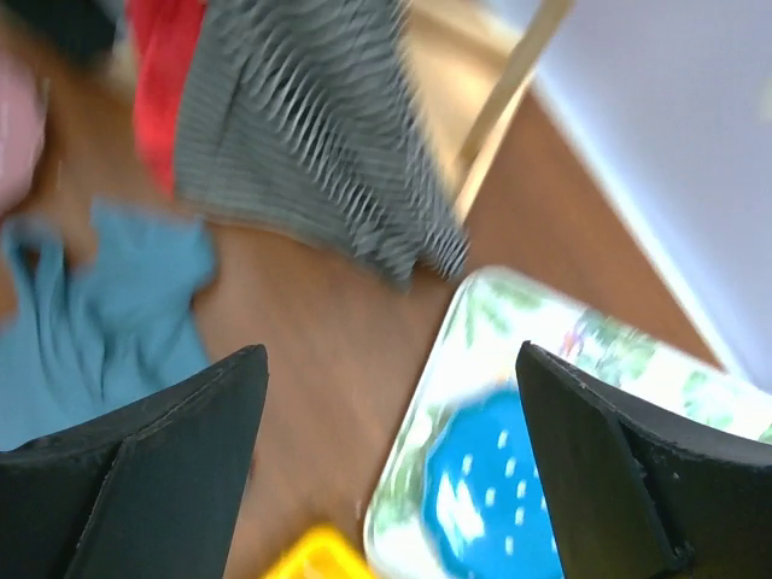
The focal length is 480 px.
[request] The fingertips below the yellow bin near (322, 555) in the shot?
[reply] no
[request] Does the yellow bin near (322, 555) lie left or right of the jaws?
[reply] left
